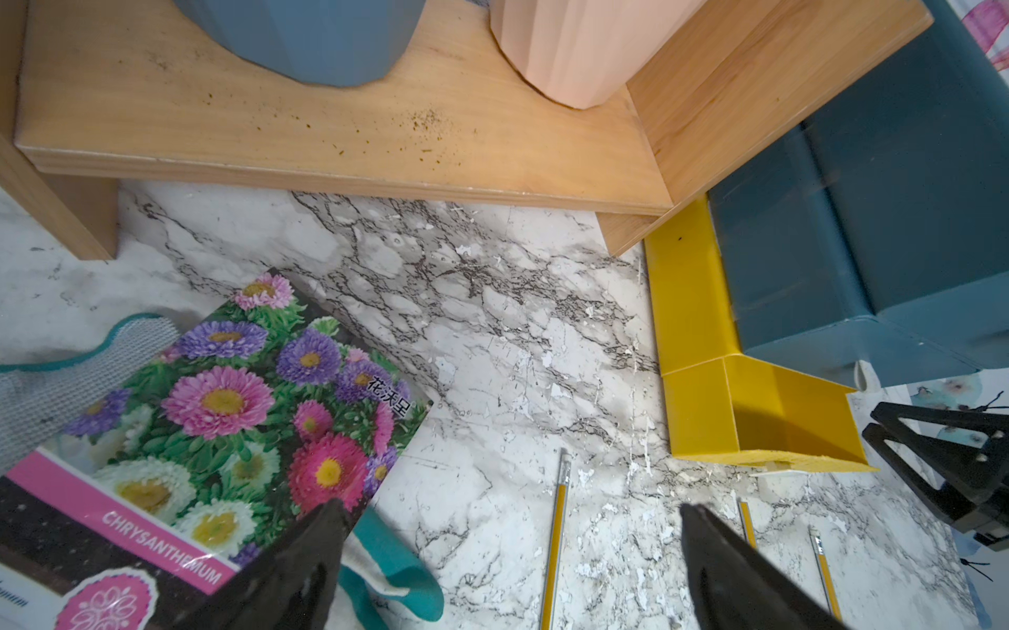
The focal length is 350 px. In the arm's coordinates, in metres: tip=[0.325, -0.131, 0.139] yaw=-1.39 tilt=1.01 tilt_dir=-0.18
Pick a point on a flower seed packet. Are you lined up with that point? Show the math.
Flower seed packet: pixel (218, 413)
Where the gripper would land, going straight down: (401, 512)
Error right in the image ≈ -0.090 m
Error up in the image ≈ 0.038 m
Image right, in the arm's axes = (cos(yaw), sin(yaw)) = (cos(-1.39), sin(-1.39)) = (0.180, -0.984)
Image up, in the arm's axes = (-sin(yaw), cos(yaw)) = (0.984, 0.180)
Move = error right · image right + error up · image up = -0.090 · (0.180, -0.984) + 0.038 · (0.984, 0.180) = (0.021, 0.095) m
Target = tip + move = (0.325, -0.131) + (0.021, 0.095) = (0.346, -0.036) m
Distance to move = √(0.021² + 0.095²) = 0.097 m
Lined up (within 0.02 m)? 0.097 ≥ 0.02, so no
